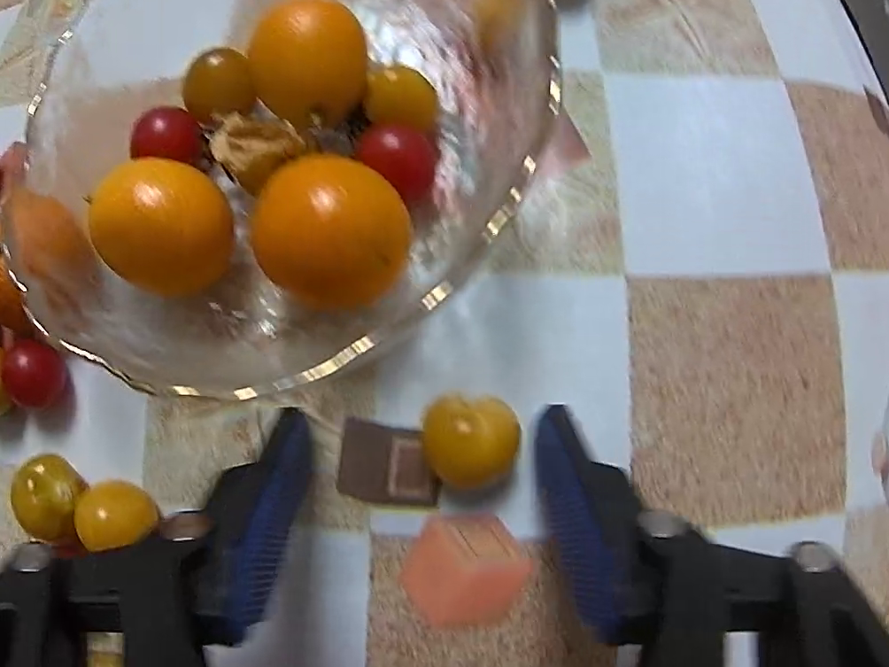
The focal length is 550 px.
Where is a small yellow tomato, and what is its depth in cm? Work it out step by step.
Location: (472, 442)
Opposite edges: (421, 442), (521, 442)
Span in pixels = 521 - 421 = 100 px
True span ≈ 2.1 cm
Distance = focal length × true span / span in pixels = 550 × 2.1 / 100 = 11.6 cm
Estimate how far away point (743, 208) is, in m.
0.133
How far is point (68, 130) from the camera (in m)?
0.116
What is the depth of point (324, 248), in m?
0.107
